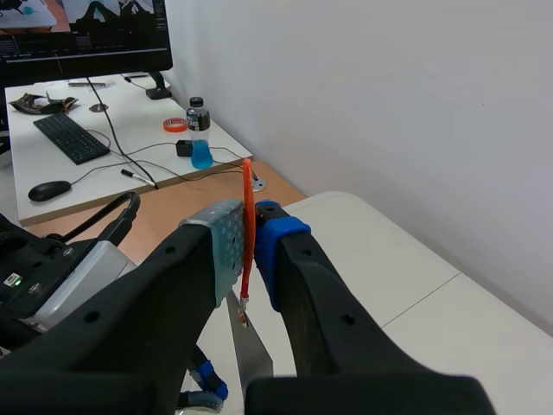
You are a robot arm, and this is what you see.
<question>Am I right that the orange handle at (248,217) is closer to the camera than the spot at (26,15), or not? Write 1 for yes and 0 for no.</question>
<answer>1</answer>
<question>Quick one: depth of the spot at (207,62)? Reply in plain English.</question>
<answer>Roughly 124.7 cm from the viewpoint.</answer>
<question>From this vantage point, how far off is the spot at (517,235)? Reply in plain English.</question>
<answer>I'd estimate 55.7 cm.</answer>
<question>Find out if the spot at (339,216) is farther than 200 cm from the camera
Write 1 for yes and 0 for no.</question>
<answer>0</answer>
